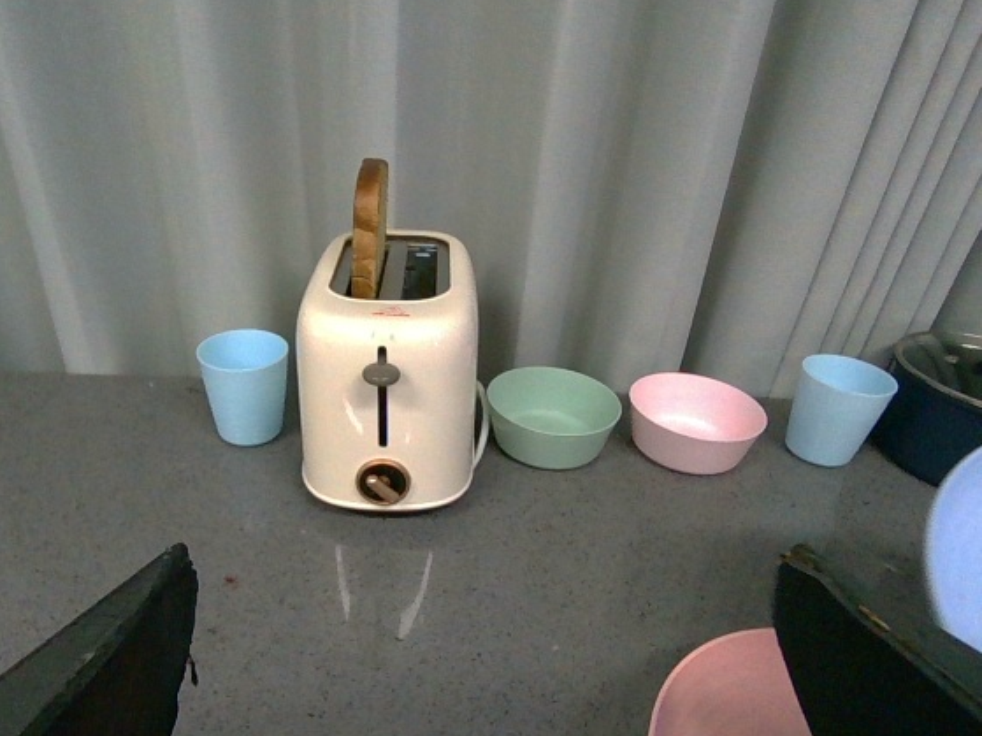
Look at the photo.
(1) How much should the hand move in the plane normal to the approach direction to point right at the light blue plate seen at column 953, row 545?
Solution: 24.4 centimetres right, then 14.5 centimetres down
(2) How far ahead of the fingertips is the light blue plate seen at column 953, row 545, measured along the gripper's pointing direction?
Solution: 17.8 centimetres
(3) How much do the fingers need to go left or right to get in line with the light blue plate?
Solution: 24.4 centimetres right
